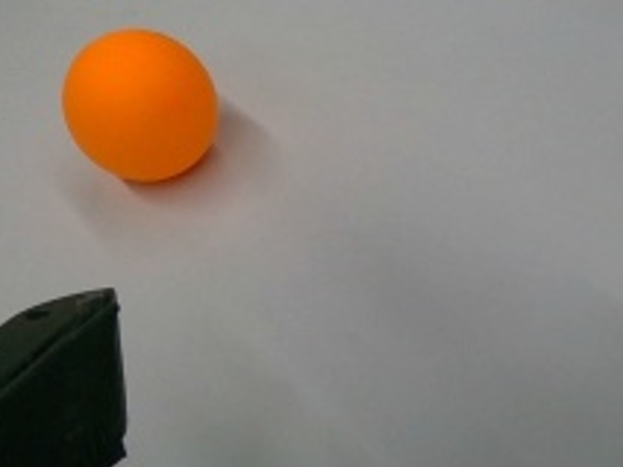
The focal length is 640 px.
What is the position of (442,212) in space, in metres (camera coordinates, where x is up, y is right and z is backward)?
(0.005, 0.035, -0.169)

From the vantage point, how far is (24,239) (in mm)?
182

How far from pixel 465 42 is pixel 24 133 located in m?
0.146

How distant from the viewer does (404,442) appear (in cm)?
13.1

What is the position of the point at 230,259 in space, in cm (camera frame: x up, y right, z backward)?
(-0.7, -2.0, -16.8)

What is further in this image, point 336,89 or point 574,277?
point 336,89

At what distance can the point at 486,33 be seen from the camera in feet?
0.709

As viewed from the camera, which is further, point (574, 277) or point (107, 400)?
point (574, 277)

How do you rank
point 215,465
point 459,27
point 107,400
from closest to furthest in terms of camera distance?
point 107,400
point 215,465
point 459,27

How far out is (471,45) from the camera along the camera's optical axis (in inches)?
8.39

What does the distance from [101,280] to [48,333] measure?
10.7 centimetres

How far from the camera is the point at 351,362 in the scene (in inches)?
5.69

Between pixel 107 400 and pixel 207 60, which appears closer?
pixel 107 400

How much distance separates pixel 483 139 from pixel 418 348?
0.072 metres

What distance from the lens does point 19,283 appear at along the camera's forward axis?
6.79 inches

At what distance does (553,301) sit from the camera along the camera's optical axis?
0.482ft

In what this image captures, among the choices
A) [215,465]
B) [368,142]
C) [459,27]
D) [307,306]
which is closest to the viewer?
[215,465]

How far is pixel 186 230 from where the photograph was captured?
0.581 feet

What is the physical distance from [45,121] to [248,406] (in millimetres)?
126

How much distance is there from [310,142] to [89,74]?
0.062m

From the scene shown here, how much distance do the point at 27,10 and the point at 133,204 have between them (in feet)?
0.398

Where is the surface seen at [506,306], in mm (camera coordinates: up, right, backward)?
(-18, 47, -148)

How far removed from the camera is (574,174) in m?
0.171
